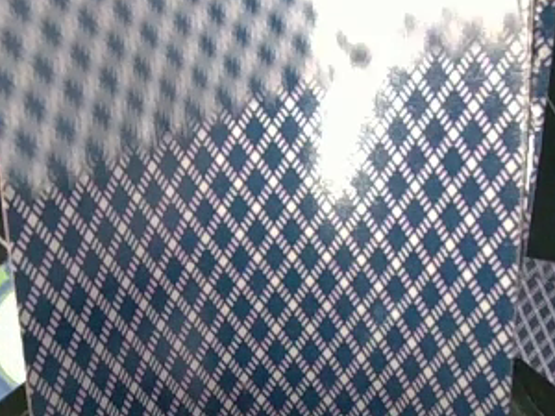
Q: is the camera less than 7.8 in away from the spot at pixel (217, 163)
A: yes
Q: I'd like the distance from the camera to the spot at pixel (285, 411). A rough figure will do.
A: I'd estimate 3 in.
Q: How far is the spot at pixel (374, 328) located from the spot at pixel (217, 163)? A rough figure will do.
A: Best guess: 1 in.
Q: From this vantage point, how far off is the spot at pixel (36, 363)? A rough figure will do.
A: Approximately 3 in.
Q: How far from the camera would you say the spot at pixel (222, 204) is? A rough figure will do.
A: It's 3 in away.
